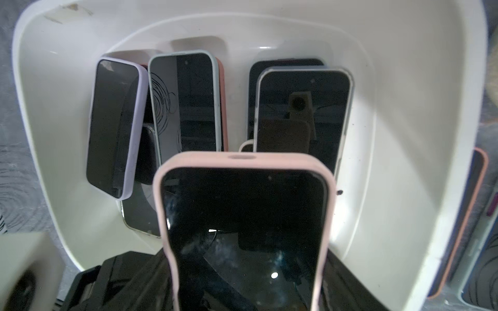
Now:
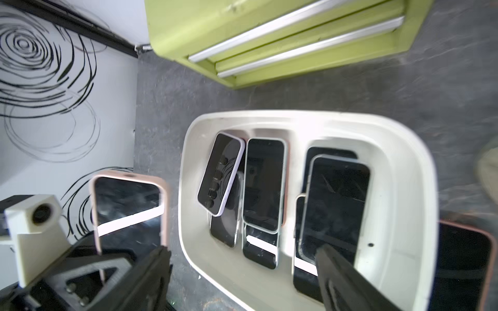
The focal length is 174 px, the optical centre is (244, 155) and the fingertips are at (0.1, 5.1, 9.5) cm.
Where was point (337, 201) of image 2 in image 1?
[300, 143]
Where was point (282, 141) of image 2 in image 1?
[206, 55]
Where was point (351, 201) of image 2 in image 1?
[321, 137]
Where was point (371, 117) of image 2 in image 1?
out of view
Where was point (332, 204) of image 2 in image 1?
[294, 149]
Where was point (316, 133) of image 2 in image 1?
[260, 38]
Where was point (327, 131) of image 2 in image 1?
[278, 30]
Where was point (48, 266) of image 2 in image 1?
out of view
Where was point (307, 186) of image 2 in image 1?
[254, 127]
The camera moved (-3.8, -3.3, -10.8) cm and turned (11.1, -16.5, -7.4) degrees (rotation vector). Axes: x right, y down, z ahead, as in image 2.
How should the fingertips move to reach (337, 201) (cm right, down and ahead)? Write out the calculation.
Same point in image 1: (300, 143)
Lens distortion: small
With the camera's turn undone = (300, 143) rotated by (-11.1, 16.5, 7.4) degrees = (363, 190)
Shift in x = 363 - 337 = 26 px
Pixels from centre = 363 - 244 = 119 px
Depth = (focal length · move right - pixels from centre · move ahead) / shift = (174 · (-3.8) - 119 · (-10.8)) / 26 = (-661.2 - (-1285.2)) / 26 = 624 / 26 = 24.0 cm
Right of the camera ≈ 12.8 cm
Down from the camera ≈ 5.9 cm
From the fingertips = (right, down, depth) - fingertips = (12.8, 5.9, 24.0) - (0.1, 5.1, 9.5) = (12.7, 0.8, 14.5) cm
Between the fingers? no
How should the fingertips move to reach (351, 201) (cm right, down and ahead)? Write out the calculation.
Same point in image 1: (321, 137)
Lens distortion: small
With the camera's turn undone = (321, 137) rotated by (-11.1, 16.5, 7.4) degrees = (392, 187)
Shift in x = 392 - 351 = 41 px
Pixels from centre = 392 - 244 = 148 px
Depth = (focal length · move right - pixels from centre · move ahead) / shift = (174 · (-3.8) - 148 · (-10.8)) / 41 = (-661.2 - (-1598.4)) / 41 = 937.2 / 41 = 22.9 cm
Right of the camera ≈ 14.0 cm
Down from the camera ≈ 5.7 cm
From the fingertips = (right, down, depth) - fingertips = (14.0, 5.7, 22.9) - (0.1, 5.1, 9.5) = (13.9, 0.6, 13.4) cm
Between the fingers? no
